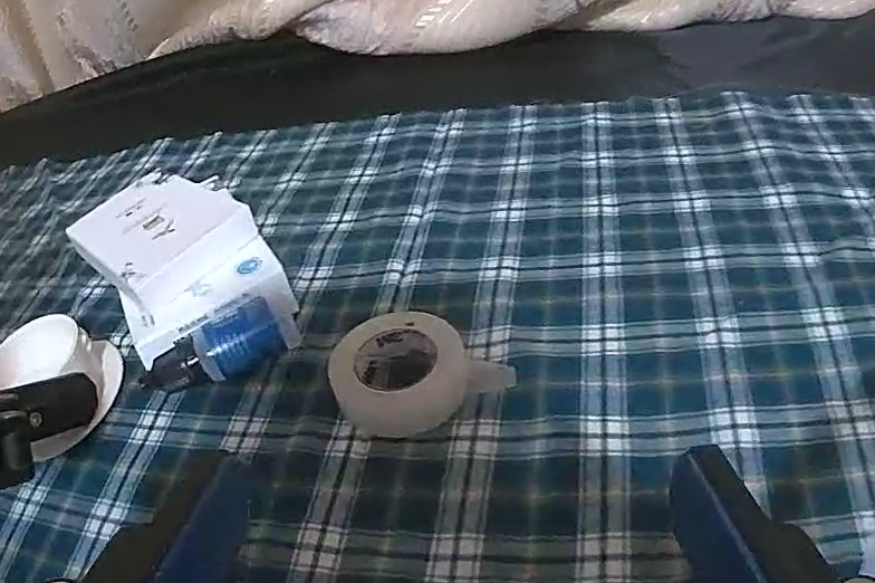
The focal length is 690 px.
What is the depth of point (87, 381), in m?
0.21
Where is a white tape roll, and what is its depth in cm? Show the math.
Location: (400, 372)
Opposite edges: (340, 407), (460, 341)
Apparent size = √((460 − 340)² + (407 − 341)²) = 137 px
Real size ≈ 4.0 cm
Depth = focal length × real size ÷ apparent size = 690 × 4.0 ÷ 137 = 20.1 cm
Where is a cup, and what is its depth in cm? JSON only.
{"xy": [53, 346], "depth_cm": 21.7}
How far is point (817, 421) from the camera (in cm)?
17.4
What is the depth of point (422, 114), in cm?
35.0
